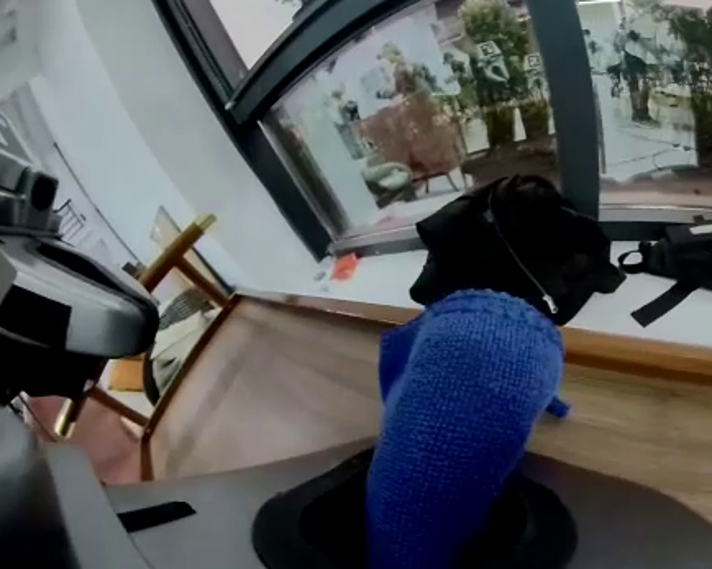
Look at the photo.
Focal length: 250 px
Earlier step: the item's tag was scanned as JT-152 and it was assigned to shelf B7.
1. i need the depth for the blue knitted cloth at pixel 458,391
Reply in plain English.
Looking through the camera, the blue knitted cloth at pixel 458,391 is about 5.0 cm away.
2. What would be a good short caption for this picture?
Gripper view near a windowsill
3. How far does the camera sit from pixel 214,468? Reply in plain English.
Pixel 214,468 appears at a camera distance of 17.6 cm.
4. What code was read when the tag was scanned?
The tag was scanned as JT-152.
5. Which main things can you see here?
Blue knitted item, black bag, window, plants, wooden frame, black strap
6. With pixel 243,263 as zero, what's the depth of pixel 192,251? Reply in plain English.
Compared with pixel 243,263, pixel 192,251 is farther from the lens by 19.3 cm.
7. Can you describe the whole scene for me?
A tilted view from a gripper shows a blue knitted item in front of a black bag by a large dark-framed window. Greenery is visible through the glass, and there is a wooden frame and a white wall on the left.
